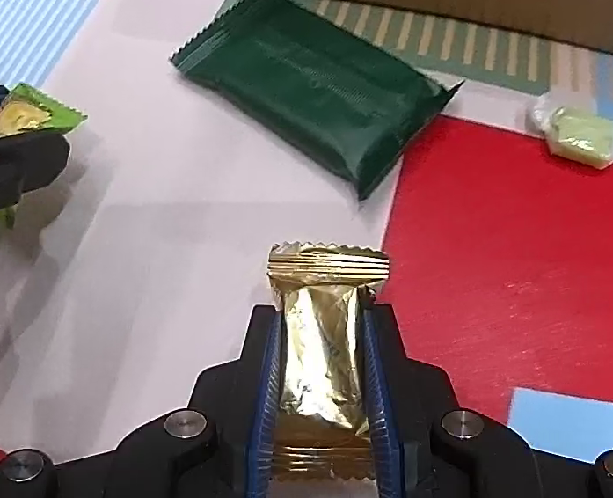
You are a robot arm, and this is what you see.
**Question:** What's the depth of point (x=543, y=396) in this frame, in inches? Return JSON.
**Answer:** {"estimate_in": 5.6}

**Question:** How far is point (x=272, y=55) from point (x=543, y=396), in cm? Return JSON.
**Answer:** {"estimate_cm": 14.2}

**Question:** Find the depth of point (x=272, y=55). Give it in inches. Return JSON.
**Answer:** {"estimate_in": 7.1}

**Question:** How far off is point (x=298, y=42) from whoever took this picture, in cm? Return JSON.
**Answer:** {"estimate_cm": 18.2}

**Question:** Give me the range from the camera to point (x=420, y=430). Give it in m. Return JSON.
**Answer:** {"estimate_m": 0.079}

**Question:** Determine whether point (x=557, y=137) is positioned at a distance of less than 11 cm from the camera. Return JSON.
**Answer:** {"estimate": false}

